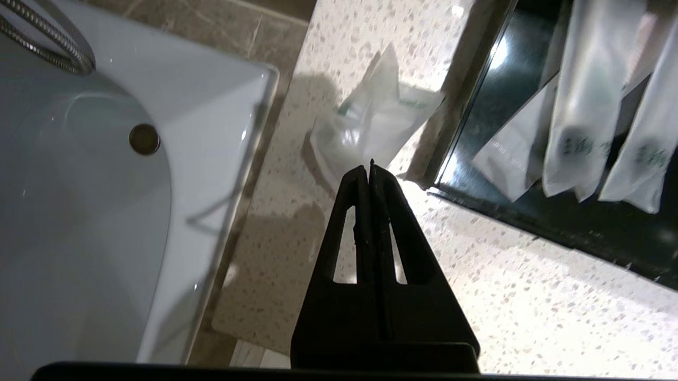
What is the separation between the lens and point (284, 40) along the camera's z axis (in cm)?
47.4

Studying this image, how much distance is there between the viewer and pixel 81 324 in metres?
0.946

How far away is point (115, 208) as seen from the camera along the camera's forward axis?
3.038ft

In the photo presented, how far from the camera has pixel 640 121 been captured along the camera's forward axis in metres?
0.191

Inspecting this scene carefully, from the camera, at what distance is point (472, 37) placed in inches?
8.59

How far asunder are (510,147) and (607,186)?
0.199ft

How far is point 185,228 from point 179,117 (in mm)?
154

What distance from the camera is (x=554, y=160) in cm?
19.5

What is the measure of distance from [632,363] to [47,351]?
1286 millimetres

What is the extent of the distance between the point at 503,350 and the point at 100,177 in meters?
1.042

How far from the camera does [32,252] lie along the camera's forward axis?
0.940 meters

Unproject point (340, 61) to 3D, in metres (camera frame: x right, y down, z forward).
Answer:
(0.001, -0.089, 0.224)

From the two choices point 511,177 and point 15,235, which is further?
point 15,235

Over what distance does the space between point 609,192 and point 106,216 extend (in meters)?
1.080

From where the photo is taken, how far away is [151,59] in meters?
0.459

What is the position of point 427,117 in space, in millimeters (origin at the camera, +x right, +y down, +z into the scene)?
(57, -51, 221)

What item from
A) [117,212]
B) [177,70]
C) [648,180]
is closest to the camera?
[648,180]

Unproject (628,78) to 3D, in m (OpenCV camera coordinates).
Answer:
(0.170, -0.070, 0.199)

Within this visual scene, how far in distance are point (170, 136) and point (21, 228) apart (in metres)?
0.815

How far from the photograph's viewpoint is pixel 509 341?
0.774 feet

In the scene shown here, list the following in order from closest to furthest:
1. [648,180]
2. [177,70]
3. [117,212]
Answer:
[648,180] < [177,70] < [117,212]

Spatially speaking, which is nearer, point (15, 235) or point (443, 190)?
point (443, 190)

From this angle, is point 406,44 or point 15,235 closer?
point 406,44
